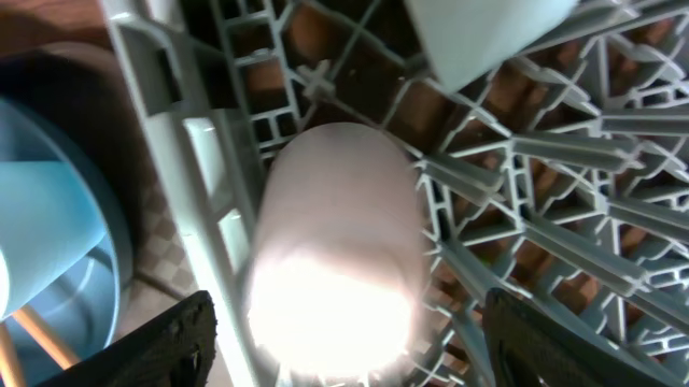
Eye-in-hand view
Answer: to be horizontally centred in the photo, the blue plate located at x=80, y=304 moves right.
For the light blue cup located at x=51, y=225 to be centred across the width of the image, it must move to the right.
